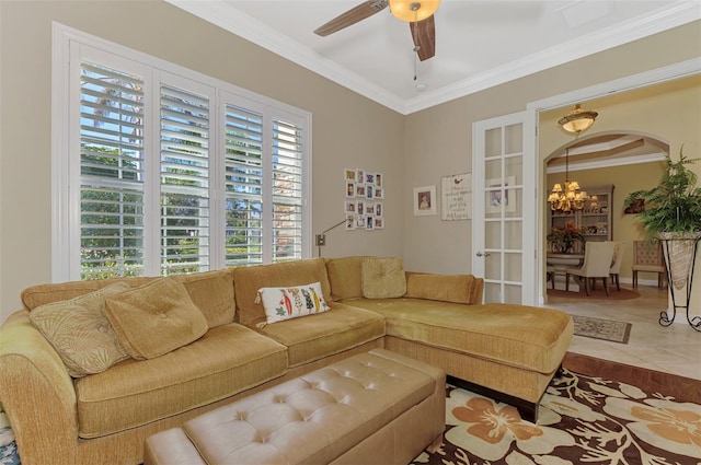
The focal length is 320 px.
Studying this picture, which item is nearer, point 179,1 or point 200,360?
point 200,360

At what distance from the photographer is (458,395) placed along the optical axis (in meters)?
2.23

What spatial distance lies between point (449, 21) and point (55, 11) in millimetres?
2799

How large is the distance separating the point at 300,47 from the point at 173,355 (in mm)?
2868

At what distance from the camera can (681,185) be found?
3.62 meters

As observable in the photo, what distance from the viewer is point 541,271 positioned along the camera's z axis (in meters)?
4.87

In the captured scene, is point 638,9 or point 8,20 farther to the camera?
point 638,9

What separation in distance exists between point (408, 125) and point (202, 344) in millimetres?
3789

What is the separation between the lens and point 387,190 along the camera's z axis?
13.9 ft

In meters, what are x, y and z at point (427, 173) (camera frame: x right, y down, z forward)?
(1.03, -0.79, 4.27)

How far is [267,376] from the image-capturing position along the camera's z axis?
71.7 inches

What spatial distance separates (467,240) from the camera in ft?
12.7

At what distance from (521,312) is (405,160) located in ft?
8.78

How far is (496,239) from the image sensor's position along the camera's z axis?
367 centimetres

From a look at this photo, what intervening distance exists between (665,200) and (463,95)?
2.61 m

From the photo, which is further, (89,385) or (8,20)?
(8,20)

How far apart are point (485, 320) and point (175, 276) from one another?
2190 millimetres

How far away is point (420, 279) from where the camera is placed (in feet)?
10.6

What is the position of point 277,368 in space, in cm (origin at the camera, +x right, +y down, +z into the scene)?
(-42, 79, 187)

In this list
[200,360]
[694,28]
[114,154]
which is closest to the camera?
[200,360]

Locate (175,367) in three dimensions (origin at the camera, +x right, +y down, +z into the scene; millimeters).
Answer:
(-851, 656, 1561)

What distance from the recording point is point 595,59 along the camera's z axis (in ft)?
9.95

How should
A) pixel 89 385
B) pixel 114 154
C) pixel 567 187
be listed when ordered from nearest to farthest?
pixel 89 385 < pixel 114 154 < pixel 567 187
